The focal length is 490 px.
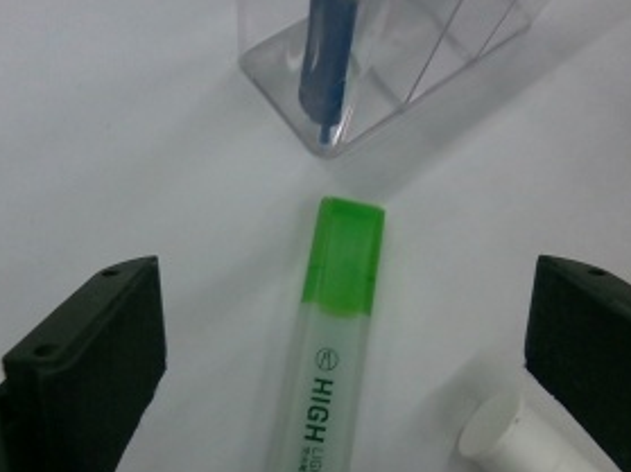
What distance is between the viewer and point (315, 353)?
6.05 inches

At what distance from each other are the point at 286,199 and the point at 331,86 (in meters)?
0.046

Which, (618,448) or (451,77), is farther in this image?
(451,77)

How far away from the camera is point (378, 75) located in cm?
16.0

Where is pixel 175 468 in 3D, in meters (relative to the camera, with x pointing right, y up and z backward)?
(-0.044, -0.073, -0.150)

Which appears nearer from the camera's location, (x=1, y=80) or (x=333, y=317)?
(x=333, y=317)

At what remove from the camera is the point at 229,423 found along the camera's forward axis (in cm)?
15.7

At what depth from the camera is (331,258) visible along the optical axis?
0.540ft

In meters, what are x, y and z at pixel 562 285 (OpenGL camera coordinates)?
(0.044, -0.009, -0.088)

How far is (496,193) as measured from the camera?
19.7 cm

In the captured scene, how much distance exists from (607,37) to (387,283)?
16.3cm

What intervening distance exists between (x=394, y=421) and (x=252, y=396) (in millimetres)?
48

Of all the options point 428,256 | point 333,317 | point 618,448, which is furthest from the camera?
point 428,256

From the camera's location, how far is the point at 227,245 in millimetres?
177

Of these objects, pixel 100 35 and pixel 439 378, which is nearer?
pixel 439 378

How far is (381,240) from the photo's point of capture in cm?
17.3

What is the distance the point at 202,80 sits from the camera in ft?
0.650

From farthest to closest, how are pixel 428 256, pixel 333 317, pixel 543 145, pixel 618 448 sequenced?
1. pixel 543 145
2. pixel 428 256
3. pixel 333 317
4. pixel 618 448

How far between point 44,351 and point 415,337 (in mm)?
131

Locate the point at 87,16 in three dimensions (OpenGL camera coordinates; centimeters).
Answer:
(-9.4, 9.0, -20.2)

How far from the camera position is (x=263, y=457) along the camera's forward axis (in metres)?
0.154

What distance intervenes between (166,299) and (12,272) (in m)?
0.053

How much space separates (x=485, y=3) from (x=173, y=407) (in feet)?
0.551
